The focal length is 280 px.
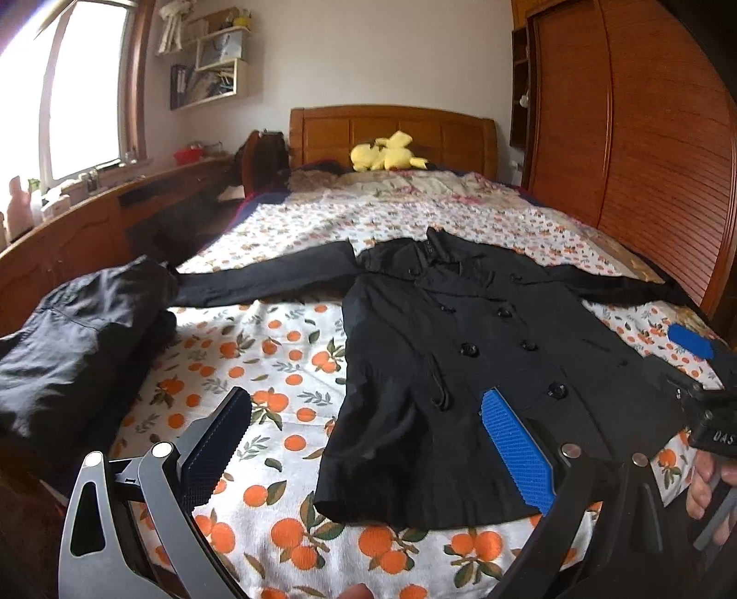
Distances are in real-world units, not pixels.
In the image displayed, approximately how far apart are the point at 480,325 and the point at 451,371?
0.117m

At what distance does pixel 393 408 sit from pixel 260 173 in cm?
135.0

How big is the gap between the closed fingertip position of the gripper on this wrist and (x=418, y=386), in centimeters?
19.4

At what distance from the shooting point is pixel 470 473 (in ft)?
0.684

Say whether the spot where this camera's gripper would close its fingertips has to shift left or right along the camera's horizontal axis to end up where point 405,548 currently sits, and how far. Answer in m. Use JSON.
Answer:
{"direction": "right", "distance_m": 0.029}

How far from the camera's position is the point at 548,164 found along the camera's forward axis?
4.172 feet

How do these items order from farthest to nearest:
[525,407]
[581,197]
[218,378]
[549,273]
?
[581,197], [549,273], [218,378], [525,407]

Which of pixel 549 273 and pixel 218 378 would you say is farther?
pixel 549 273

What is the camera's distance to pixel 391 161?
1.576 meters

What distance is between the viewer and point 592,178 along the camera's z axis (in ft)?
3.008

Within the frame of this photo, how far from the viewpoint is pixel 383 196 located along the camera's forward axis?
125.8 centimetres

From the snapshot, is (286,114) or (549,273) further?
(286,114)

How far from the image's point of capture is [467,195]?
1.387 m

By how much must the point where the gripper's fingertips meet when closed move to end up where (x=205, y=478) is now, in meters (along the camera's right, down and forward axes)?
(-0.050, 0.017, -0.065)

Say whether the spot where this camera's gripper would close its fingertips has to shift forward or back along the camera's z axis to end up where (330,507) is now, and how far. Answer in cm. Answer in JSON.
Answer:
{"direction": "forward", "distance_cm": 3.0}

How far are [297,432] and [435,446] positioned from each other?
0.135 m

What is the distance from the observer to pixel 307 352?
37.8 centimetres

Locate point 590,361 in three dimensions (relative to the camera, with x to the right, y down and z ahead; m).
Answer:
(0.308, 0.072, 0.297)

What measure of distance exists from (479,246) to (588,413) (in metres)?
0.501

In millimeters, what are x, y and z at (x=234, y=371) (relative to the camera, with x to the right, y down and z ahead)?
(-167, 77, 325)

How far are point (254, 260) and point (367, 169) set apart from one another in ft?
4.123

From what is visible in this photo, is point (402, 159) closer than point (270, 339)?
No

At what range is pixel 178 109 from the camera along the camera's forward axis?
133.5 cm

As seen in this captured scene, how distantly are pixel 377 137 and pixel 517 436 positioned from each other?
200.8 centimetres

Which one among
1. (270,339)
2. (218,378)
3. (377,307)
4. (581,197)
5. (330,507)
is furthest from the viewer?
(581,197)

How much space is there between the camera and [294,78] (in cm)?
148.5

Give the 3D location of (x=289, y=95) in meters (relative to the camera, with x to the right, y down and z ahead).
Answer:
(-0.557, -1.543, 1.557)
